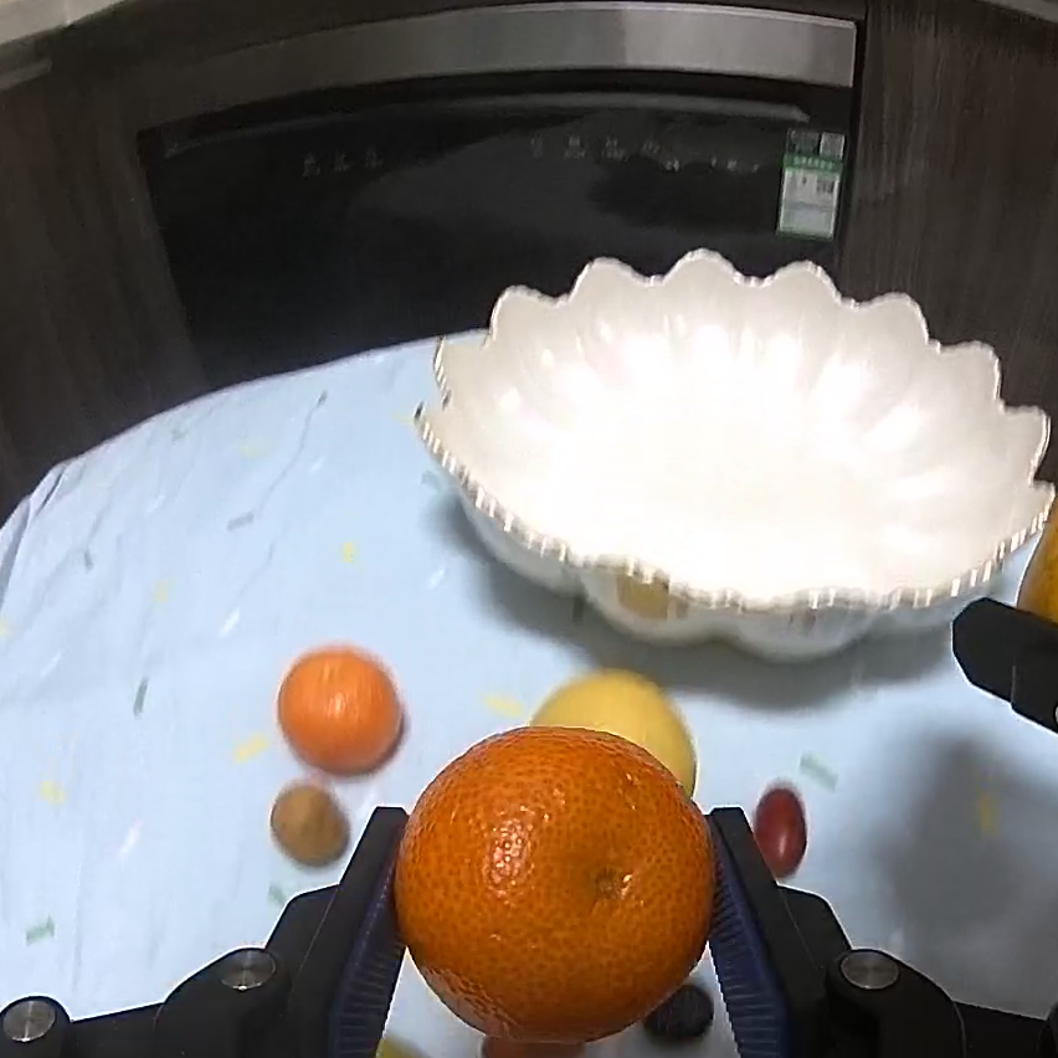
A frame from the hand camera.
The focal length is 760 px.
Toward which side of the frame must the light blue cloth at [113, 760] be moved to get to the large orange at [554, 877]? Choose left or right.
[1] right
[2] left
1
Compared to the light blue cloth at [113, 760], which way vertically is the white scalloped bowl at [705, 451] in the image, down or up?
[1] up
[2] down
1
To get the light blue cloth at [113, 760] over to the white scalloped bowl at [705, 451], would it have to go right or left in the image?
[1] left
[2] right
2
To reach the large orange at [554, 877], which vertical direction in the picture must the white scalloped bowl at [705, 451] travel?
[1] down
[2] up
1
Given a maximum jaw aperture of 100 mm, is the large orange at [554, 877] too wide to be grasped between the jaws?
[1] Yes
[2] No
2
